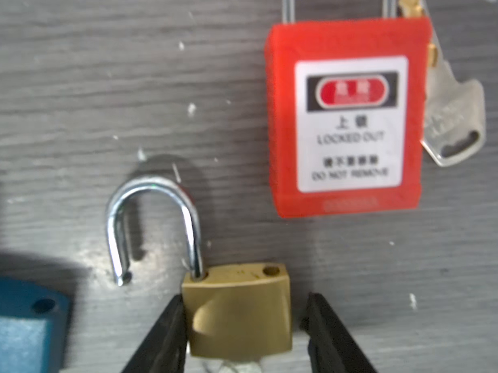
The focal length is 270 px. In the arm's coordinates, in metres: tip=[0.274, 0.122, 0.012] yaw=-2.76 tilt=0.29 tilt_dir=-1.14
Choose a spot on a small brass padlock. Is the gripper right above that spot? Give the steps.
Small brass padlock: pixel (236, 297)
Going straight down, the gripper lands at: (246, 309)
Error right in the picture ~ -0.003 m
Error up in the picture ~ 0.010 m
Picture right, in the arm's axes = (cos(yaw), sin(yaw)) = (cos(-2.76), sin(-2.76)) = (-0.928, -0.372)
Picture up, in the arm's axes = (-sin(yaw), cos(yaw)) = (0.372, -0.928)
Move = error right * picture right + error up * picture up = -0.003 * (-0.928, -0.372) + 0.010 * (0.372, -0.928) = (0.007, -0.008) m
New position = tip + move = (0.274, 0.122) + (0.007, -0.008) = (0.281, 0.114) m
Distance to move = sqrt(0.007**2 + (-0.008)**2) = 0.011 m
Lined up (within 0.02 m)? 0.011 < 0.02, so yes
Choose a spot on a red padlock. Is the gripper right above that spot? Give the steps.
Red padlock: pixel (346, 70)
Going straight down, the gripper lands at: (246, 309)
Error right in the picture ~ 0.024 m
Error up in the picture ~ 0.073 m
Picture right, in the arm's axes = (cos(yaw), sin(yaw)) = (cos(-2.76), sin(-2.76)) = (-0.928, -0.372)
Picture up, in the arm's axes = (-sin(yaw), cos(yaw)) = (0.372, -0.928)
Move = error right * picture right + error up * picture up = 0.024 * (-0.928, -0.372) + 0.073 * (0.372, -0.928) = (0.005, -0.077) m
New position = tip + move = (0.274, 0.122) + (0.005, -0.077) = (0.279, 0.045) m
Distance to move = sqrt(0.005**2 + (-0.077)**2) = 0.077 m
Lined up (within 0.02 m)? 0.077 >= 0.02, so no
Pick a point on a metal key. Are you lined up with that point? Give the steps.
Metal key: pixel (454, 117)
Going straight down, the gripper lands at: (246, 309)
Error right in the picture ~ 0.067 m
Error up in the picture ~ 0.062 m
Picture right, in the arm's axes = (cos(yaw), sin(yaw)) = (cos(-2.76), sin(-2.76)) = (-0.928, -0.372)
Picture up, in the arm's axes = (-sin(yaw), cos(yaw)) = (0.372, -0.928)
Move = error right * picture right + error up * picture up = 0.067 * (-0.928, -0.372) + 0.062 * (0.372, -0.928) = (-0.039, -0.082) m
New position = tip + move = (0.274, 0.122) + (-0.039, -0.082) = (0.235, 0.040) m
Distance to move = sqrt((-0.039)**2 + (-0.082)**2) = 0.091 m
Lined up (within 0.02 m)? 0.091 >= 0.02, so no
